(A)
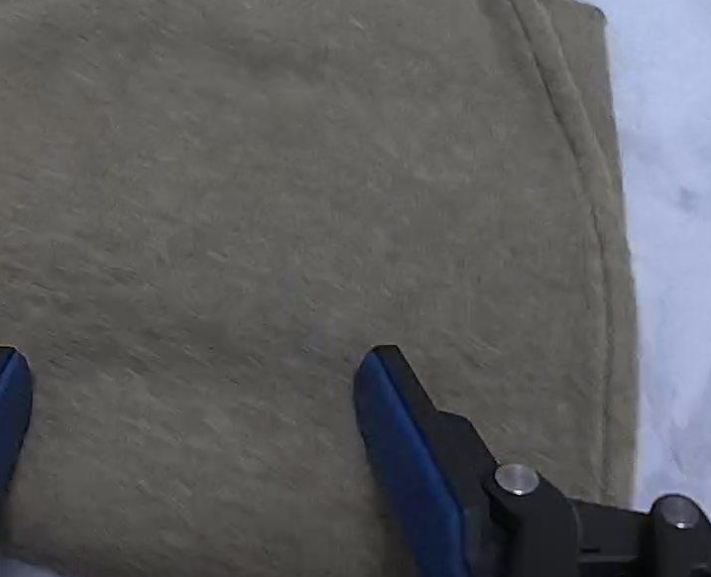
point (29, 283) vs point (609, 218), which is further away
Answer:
Point (609, 218).
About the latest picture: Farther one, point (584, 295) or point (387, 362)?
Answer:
Point (584, 295).
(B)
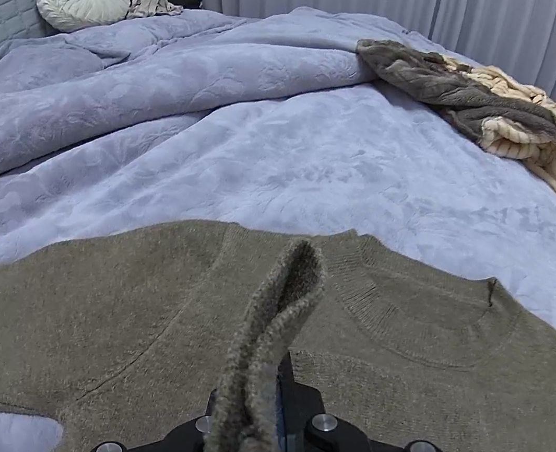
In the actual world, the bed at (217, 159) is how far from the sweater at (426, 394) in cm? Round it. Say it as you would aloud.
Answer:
Twenty-eight centimetres.
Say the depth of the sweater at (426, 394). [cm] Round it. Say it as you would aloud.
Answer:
Seventeen centimetres.
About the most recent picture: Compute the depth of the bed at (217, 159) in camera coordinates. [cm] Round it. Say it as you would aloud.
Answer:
Thirty-two centimetres.
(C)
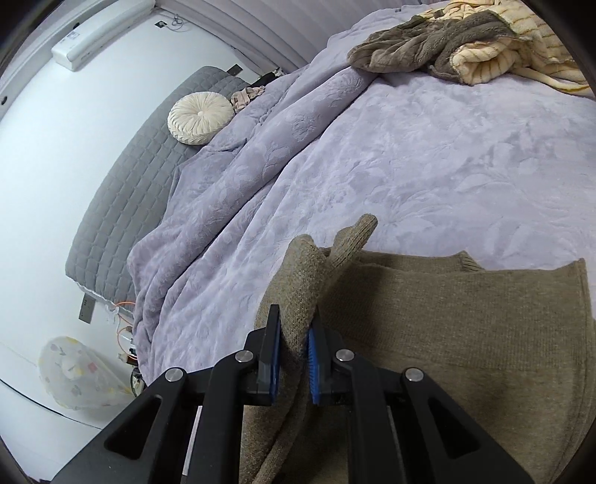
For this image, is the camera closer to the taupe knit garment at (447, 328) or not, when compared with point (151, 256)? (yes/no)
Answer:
Yes.
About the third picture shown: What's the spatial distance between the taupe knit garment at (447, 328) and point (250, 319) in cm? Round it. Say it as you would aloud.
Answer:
Twenty-six centimetres.
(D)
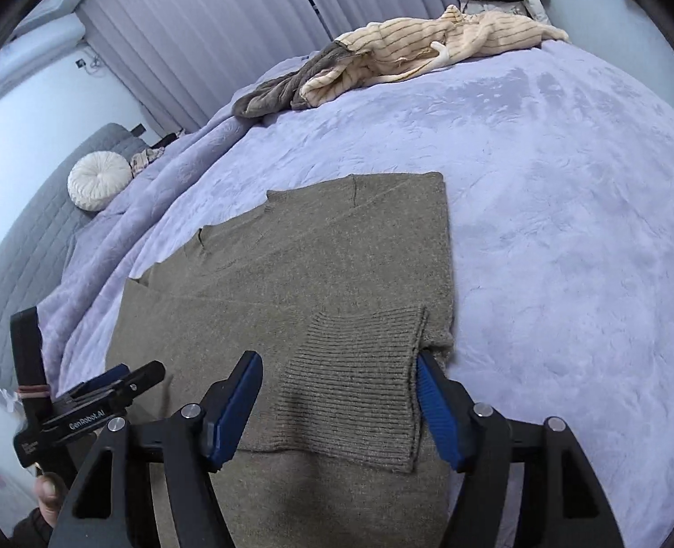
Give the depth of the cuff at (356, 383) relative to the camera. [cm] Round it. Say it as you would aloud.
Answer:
Thirteen centimetres.
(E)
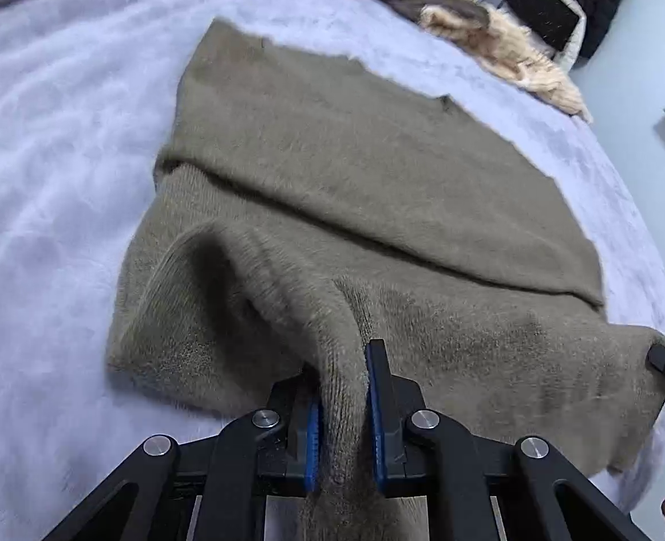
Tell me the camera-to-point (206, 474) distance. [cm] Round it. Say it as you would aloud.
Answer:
Six centimetres.
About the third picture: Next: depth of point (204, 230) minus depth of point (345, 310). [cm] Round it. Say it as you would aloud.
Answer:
Thirty-two centimetres.
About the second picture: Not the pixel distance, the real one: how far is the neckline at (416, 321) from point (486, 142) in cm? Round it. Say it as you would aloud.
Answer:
Thirty-six centimetres.
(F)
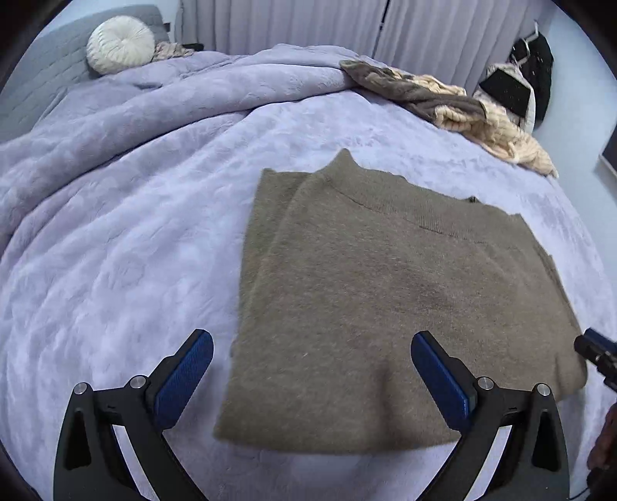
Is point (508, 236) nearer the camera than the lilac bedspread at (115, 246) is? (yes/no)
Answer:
No.
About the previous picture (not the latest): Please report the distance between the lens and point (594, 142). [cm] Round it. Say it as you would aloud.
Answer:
Seventy centimetres.
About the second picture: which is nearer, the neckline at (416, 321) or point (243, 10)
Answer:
The neckline at (416, 321).
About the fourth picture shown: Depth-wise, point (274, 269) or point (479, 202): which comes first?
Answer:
Point (479, 202).
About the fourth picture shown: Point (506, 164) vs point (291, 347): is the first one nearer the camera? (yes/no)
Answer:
No.
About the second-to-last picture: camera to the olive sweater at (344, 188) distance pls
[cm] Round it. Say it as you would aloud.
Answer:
Twenty-one centimetres.
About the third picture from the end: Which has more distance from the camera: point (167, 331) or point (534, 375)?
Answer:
Point (167, 331).
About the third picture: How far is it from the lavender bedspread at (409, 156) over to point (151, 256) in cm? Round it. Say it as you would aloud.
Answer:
Eighty-one centimetres.
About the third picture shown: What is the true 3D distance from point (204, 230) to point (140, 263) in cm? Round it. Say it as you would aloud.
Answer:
Forty-two centimetres.
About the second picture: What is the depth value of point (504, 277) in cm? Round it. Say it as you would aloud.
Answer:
Twenty-five centimetres.
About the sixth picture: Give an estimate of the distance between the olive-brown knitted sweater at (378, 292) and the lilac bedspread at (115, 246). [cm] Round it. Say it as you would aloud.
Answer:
Twenty-four centimetres.
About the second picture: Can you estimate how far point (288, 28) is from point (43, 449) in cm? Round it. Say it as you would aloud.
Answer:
Ninety-seven centimetres.
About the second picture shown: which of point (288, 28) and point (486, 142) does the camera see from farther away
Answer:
Point (288, 28).
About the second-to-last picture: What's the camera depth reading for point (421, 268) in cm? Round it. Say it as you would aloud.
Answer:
Twenty-two centimetres.
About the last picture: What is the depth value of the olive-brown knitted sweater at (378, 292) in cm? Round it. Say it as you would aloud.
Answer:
Seventeen centimetres.
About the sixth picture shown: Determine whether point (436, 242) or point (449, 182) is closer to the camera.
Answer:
Point (436, 242).
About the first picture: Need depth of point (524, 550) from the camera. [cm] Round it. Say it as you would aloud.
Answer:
Seven centimetres.
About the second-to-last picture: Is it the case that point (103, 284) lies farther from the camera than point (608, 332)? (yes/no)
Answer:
No.
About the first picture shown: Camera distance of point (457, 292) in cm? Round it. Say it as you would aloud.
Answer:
Fifteen centimetres.
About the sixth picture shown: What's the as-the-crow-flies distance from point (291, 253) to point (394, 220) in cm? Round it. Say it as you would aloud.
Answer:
Twelve centimetres.
